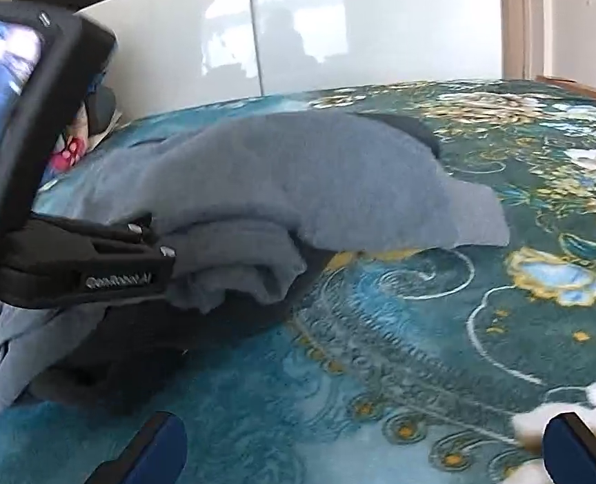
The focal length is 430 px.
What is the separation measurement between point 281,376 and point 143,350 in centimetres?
8.6

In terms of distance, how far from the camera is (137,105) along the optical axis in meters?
1.576

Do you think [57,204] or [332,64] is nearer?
[57,204]

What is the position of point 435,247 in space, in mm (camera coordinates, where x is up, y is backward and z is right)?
(-3, -312, 105)

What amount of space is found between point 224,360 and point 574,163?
0.505 m

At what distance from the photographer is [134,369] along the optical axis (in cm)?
25.0

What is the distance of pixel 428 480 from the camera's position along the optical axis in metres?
0.154

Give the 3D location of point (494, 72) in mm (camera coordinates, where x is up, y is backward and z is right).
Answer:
(767, -1602, 819)

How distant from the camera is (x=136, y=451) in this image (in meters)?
0.085

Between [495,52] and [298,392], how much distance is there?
182.6 cm

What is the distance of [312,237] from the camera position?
28.2 cm

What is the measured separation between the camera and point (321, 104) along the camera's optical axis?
3.485ft

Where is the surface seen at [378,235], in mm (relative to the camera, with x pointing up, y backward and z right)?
(5, -298, 57)

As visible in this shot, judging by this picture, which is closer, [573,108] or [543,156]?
[543,156]

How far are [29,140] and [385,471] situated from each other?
0.665ft

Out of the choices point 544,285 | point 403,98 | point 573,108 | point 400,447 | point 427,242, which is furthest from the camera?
point 403,98

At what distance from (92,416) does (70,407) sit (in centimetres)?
2.1

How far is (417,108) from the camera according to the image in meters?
0.878

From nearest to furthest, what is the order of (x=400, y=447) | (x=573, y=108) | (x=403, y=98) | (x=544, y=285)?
(x=400, y=447) → (x=544, y=285) → (x=573, y=108) → (x=403, y=98)

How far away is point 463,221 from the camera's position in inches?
12.27

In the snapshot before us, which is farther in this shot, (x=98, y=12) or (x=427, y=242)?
(x=98, y=12)

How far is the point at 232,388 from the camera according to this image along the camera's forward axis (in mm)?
231

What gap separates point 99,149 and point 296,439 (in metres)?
1.101
